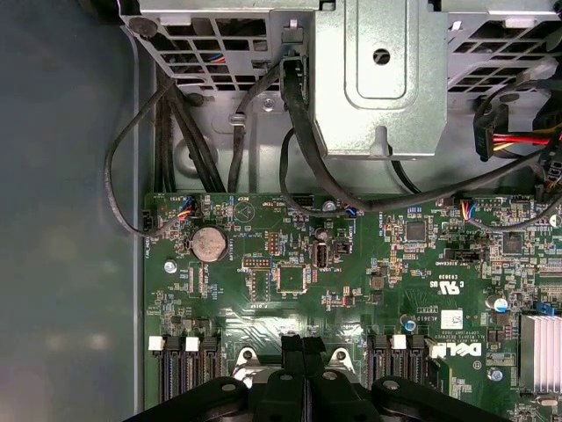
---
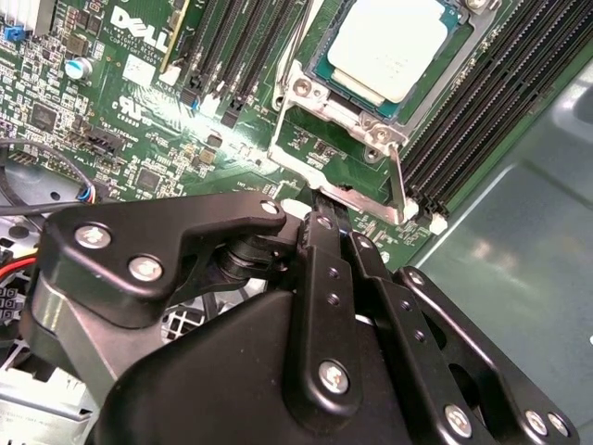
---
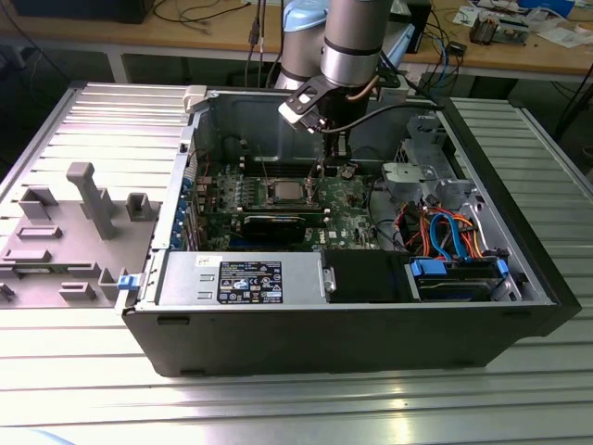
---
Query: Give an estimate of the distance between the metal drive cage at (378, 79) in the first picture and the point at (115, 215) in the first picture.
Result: 13.5 centimeters
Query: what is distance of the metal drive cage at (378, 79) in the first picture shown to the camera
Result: 12.4 centimeters
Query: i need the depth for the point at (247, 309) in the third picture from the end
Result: 20.8 centimeters
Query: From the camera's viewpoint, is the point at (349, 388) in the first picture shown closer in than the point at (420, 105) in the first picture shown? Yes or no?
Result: Yes
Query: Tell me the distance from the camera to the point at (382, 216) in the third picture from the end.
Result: 20.7 centimeters
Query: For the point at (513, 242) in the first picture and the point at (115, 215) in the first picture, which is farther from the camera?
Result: The point at (513, 242) in the first picture
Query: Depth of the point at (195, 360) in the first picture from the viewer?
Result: 20.3 centimeters
